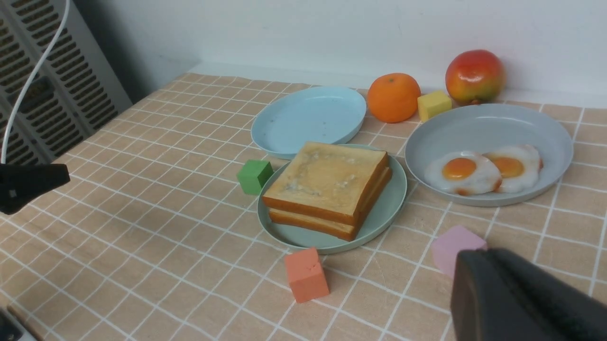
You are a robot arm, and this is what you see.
### Give the depth of the spot at (64, 277) relative to the camera.
The camera is 55.2 centimetres from the spot at (64, 277).

### Between the spot at (308, 207) and the spot at (175, 270), how far is it?
Somewhere around 18.0 centimetres.

### whats closer to the camera the spot at (434, 263) or the spot at (66, 274)
The spot at (434, 263) sits closer.

### depth from camera for the spot at (175, 270)
Maybe 51.3 centimetres.

### Does the spot at (593, 286) fall at a range of less than 70 centimetres from the camera? Yes or no?
Yes

### What's the distance to the spot at (179, 89) from the camera position?
Depth: 92.0 centimetres.

### Give me the range from the camera to the spot at (308, 207).
I'd say 47.6 centimetres.

